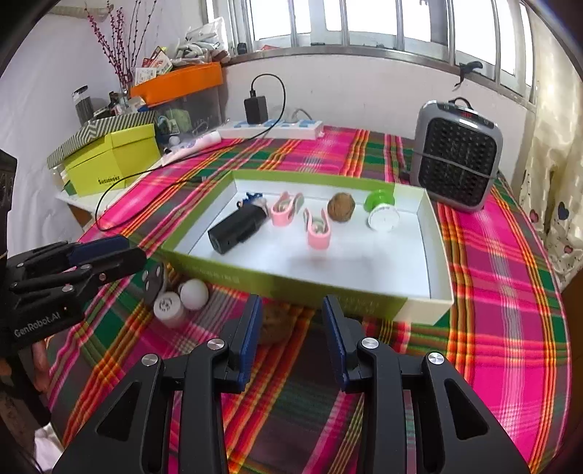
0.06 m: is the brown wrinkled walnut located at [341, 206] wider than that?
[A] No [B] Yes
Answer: [A]
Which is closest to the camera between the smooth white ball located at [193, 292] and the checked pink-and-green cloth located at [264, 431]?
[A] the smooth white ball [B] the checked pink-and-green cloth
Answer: [B]
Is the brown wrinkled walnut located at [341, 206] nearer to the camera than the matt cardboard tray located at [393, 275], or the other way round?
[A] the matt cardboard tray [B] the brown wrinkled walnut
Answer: [A]
